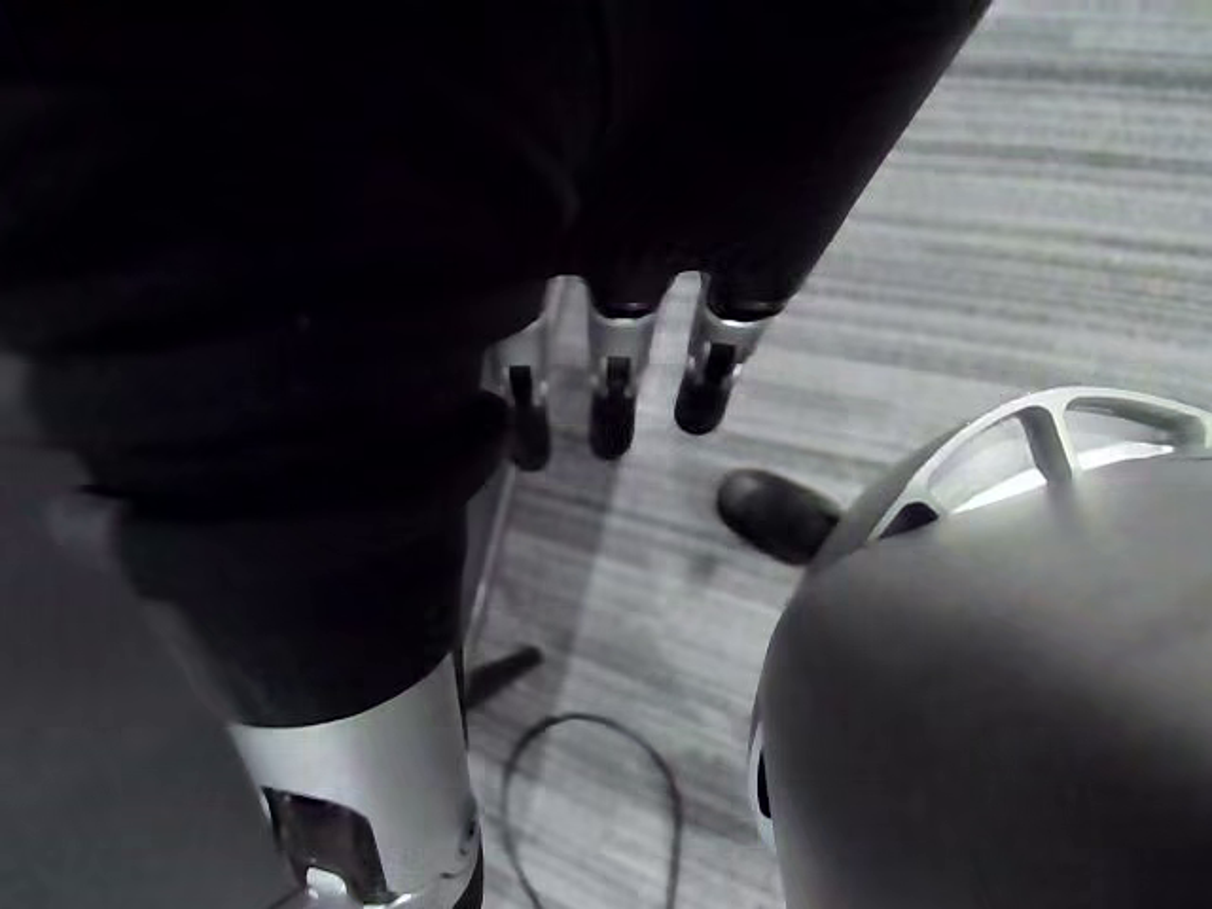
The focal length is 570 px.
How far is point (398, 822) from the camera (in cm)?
8.5
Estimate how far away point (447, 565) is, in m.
0.074
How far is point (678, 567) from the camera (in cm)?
57.9
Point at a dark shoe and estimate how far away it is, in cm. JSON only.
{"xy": [784, 519], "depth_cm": 53.3}
